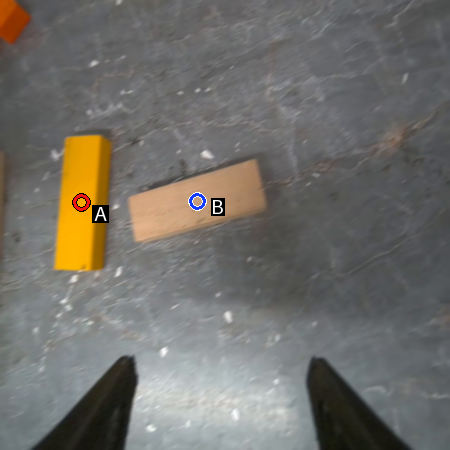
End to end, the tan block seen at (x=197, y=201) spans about ninety-two millimetres.
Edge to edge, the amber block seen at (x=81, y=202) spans thirty-two millimetres.
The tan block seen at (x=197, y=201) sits one hundred sixty-six millimetres from the camera.
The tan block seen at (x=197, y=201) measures thirty-two millimetres across.
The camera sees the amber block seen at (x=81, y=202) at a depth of one hundred eighty millimetres.
